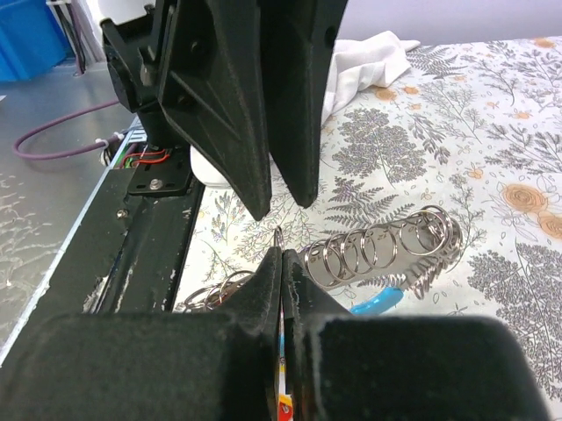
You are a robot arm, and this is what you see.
distance camera to the point at 120,123	50.5 cm.
distance between the point at 49,105 and the point at 5,127	7.3 cm.
farther target (the point at 461,185, the point at 49,105)	The point at 49,105.
direct distance the point at 461,185–the point at 412,206	6.4 cm.
camera range to the point at 409,58	56.6 cm.
the point at 409,58 ↔ the point at 497,264 distance	40.8 cm.
lens-to-point at 412,206 distance	34.5 cm.
